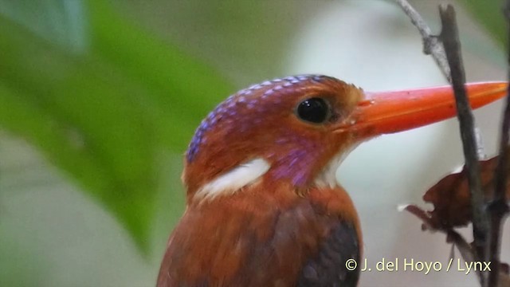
- i need the depth for the thin twig at x=446, y=230
A rough figure will do.
- ~223 mm
- Given 100 mm, is the brown dried leaf at x=457, y=196 nearer the camera than that? True or false?
- false
- Figure out whether pixel x=269, y=149 or the tree branch at x=465, y=129 is nearer the camera.
- the tree branch at x=465, y=129
- camera to pixel x=239, y=121 longer than camera to pixel x=194, y=111? True or false?
- false
- How far is pixel x=52, y=76 from where the picture was taken? A rough figure will do.
- ~296 mm
- Between the tree branch at x=465, y=129 and the thin twig at x=446, y=230, how far is it? A rough figure will do.
- ~35 mm
